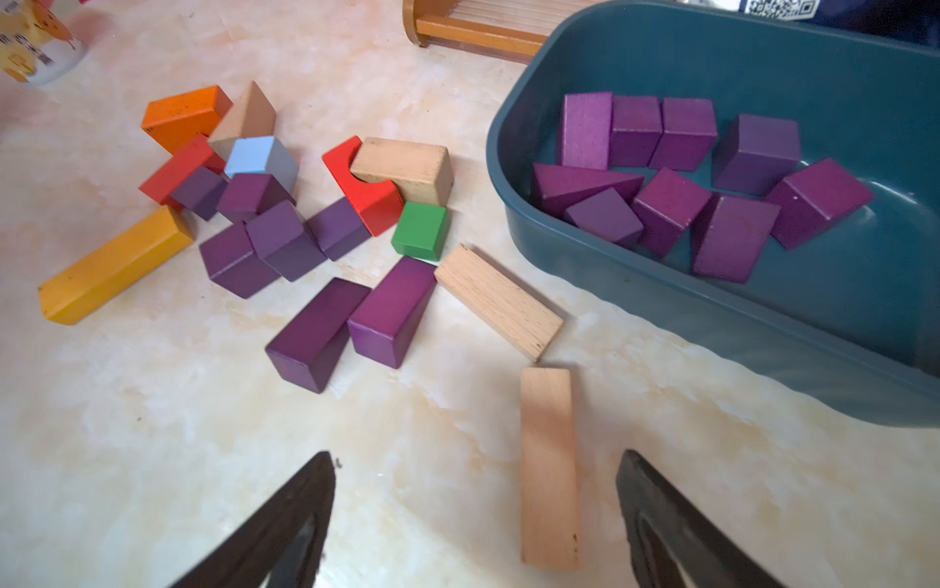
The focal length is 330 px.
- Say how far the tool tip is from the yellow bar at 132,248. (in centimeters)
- about 27.7 cm
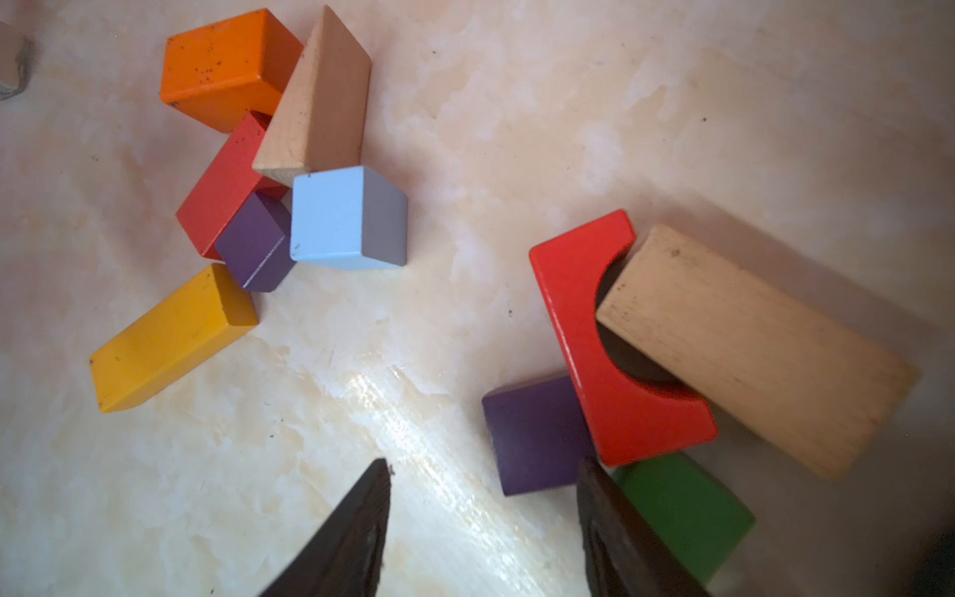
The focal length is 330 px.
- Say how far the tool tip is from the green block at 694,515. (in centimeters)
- about 5.8 cm
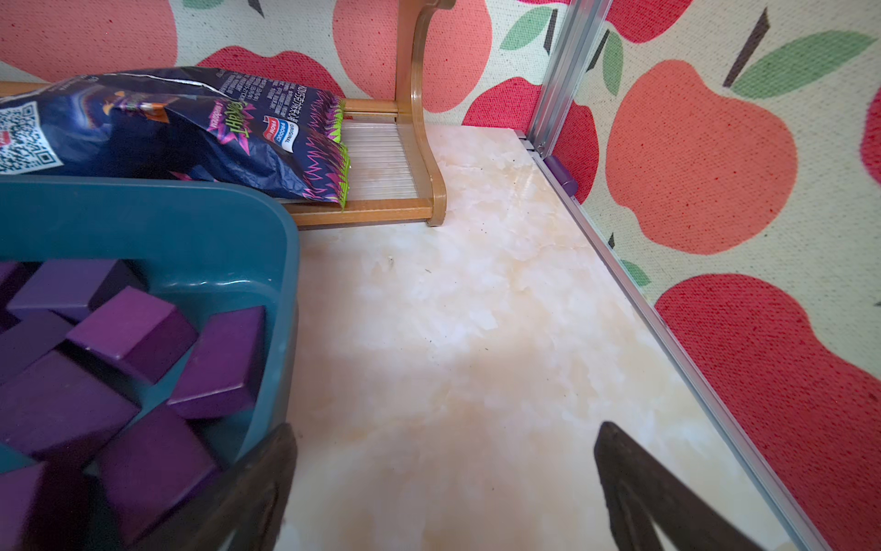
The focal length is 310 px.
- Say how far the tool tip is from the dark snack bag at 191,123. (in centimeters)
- about 20.4 cm
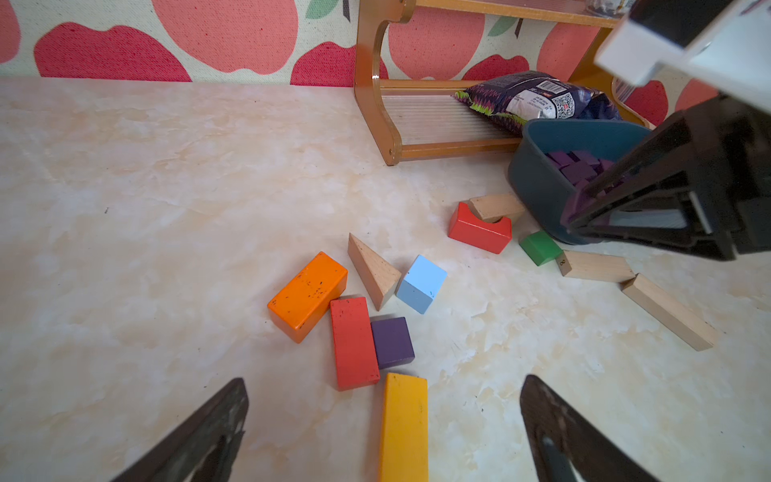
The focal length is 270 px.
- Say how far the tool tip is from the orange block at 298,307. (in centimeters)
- about 11.7 cm
